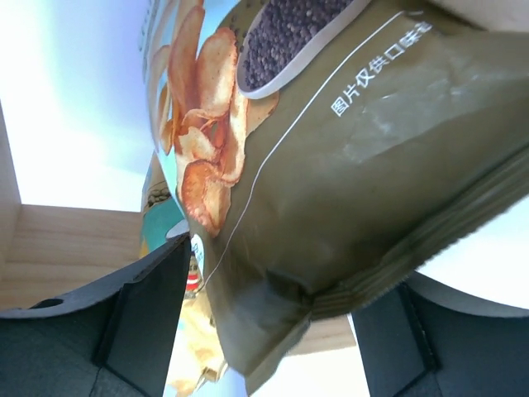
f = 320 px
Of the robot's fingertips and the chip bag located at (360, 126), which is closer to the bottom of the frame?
the robot's fingertips
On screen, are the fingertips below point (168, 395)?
no
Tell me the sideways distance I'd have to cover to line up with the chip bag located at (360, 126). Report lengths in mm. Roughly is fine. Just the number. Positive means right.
25
